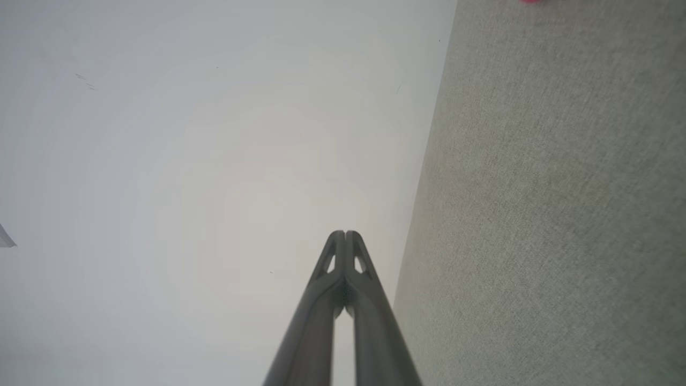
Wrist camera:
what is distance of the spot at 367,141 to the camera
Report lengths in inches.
About 22.8 inches

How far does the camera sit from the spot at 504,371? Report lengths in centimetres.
About 18.7 centimetres

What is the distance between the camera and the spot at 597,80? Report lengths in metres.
About 0.121 metres

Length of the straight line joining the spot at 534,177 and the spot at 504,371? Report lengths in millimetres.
About 142 millimetres

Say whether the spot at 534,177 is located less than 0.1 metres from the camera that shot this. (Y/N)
N

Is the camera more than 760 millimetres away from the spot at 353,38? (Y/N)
N

